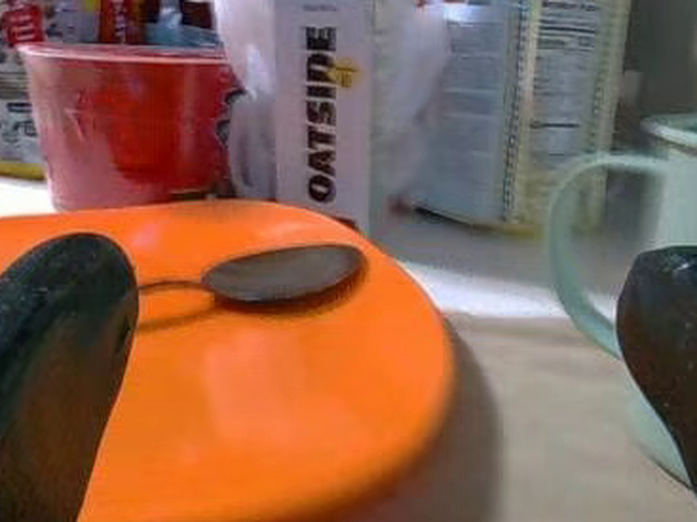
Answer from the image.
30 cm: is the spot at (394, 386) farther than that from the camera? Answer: No
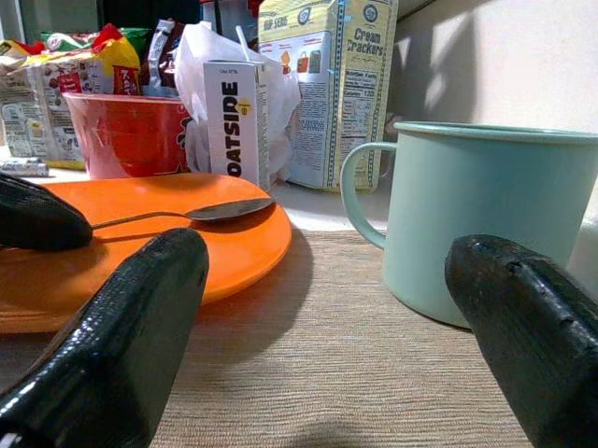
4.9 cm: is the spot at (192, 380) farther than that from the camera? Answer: Yes
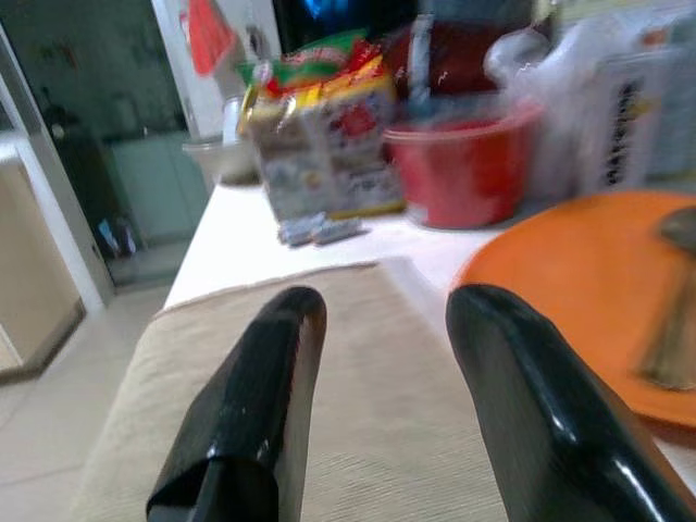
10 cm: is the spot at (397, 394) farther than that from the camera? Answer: Yes
